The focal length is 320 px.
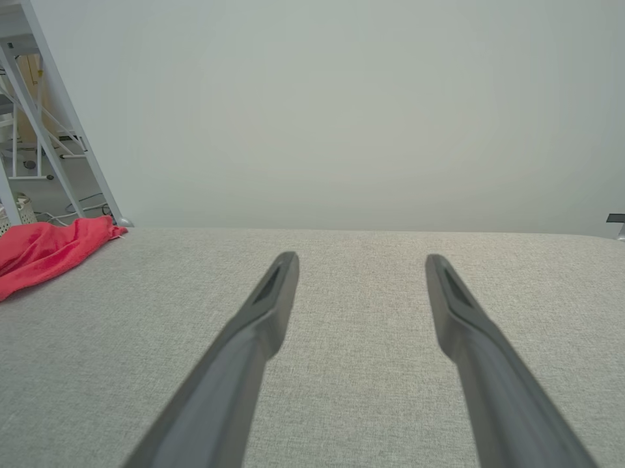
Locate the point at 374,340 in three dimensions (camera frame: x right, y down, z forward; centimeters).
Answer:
(5.5, 9.7, 28.3)

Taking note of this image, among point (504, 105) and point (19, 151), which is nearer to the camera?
point (504, 105)

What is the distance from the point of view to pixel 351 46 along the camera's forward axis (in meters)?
0.540

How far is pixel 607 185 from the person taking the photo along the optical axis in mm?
542

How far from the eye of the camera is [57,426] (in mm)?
257

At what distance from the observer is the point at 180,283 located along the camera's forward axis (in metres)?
0.392

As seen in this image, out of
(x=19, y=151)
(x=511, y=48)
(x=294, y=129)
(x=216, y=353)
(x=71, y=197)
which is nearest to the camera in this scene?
(x=216, y=353)

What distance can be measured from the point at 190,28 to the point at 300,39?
0.206 m

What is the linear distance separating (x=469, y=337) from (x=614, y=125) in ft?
2.238

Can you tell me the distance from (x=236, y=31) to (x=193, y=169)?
0.308 metres

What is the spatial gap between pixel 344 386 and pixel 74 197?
160.7 cm

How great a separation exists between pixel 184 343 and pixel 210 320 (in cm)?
3.1

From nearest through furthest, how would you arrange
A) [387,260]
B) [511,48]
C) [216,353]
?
[216,353], [387,260], [511,48]

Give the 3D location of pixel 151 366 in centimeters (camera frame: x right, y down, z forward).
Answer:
(-13.9, 11.5, 29.1)

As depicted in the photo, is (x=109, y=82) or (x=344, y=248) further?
(x=109, y=82)

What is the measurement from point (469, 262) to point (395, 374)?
0.190m

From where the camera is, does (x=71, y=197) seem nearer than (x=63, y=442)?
No

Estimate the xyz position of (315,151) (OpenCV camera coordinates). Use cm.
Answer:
(0.7, -17.0, 65.7)

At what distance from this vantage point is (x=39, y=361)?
12.36 inches

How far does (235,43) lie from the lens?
589 millimetres

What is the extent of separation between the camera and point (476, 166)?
1.934 feet

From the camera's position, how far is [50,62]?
698 millimetres

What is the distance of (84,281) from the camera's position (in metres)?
0.420
